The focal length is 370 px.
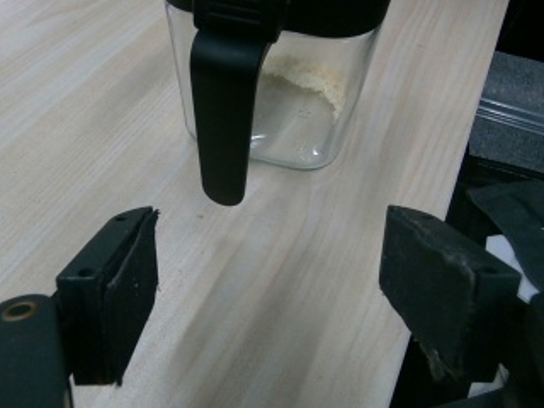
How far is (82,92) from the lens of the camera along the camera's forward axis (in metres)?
0.187

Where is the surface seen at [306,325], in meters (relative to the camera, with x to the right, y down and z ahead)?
(0.012, 0.043, 0.130)

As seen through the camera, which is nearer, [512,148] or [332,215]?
[332,215]

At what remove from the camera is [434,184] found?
168 mm

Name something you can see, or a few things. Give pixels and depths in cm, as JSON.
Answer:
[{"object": "jar", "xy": [289, 102], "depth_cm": 13.3}]

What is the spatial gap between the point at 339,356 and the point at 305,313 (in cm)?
1.8

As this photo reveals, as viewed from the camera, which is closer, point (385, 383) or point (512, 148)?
point (385, 383)

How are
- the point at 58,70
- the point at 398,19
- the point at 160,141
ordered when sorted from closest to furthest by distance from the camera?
1. the point at 160,141
2. the point at 58,70
3. the point at 398,19

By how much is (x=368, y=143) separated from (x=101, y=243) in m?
0.138

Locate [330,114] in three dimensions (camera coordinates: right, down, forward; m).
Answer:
(0.021, -0.033, 0.137)

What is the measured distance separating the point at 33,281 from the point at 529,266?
0.867 ft

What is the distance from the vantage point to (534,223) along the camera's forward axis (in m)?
0.251

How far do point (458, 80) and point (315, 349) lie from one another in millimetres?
168

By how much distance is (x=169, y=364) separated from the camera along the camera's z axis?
119 mm

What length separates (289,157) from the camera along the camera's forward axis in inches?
6.13

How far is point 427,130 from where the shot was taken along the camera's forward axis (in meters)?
0.186

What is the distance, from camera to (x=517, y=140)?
87.9 cm

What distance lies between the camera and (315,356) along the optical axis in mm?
125
